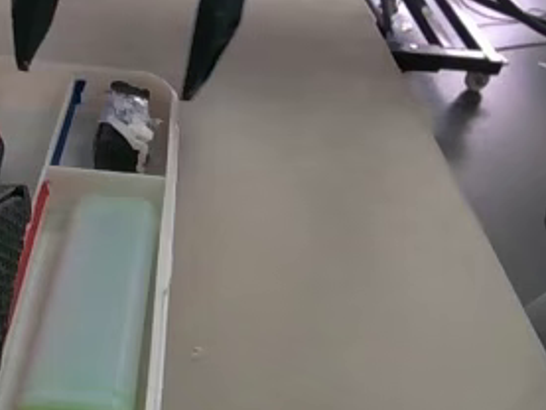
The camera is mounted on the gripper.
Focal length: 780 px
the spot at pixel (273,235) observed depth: 26.5 cm
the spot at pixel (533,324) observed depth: 26.7 cm
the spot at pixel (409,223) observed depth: 28.1 cm
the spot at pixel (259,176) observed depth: 28.9 cm
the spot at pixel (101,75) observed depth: 28.8 cm
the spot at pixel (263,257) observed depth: 25.6 cm
